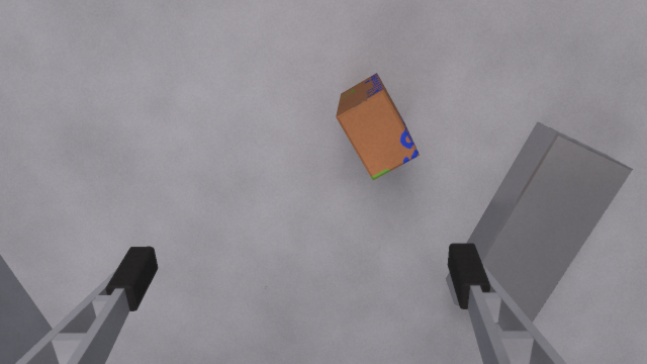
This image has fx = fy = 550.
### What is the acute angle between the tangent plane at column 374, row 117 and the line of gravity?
90 degrees

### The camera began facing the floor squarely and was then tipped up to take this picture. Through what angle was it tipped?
17 degrees

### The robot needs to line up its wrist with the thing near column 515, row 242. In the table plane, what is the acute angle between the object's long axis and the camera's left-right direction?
65 degrees

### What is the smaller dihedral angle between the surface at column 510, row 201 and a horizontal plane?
89 degrees

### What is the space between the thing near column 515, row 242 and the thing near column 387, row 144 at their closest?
0.049 metres

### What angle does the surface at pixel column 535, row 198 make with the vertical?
90 degrees

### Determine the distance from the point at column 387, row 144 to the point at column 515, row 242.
0.079 metres

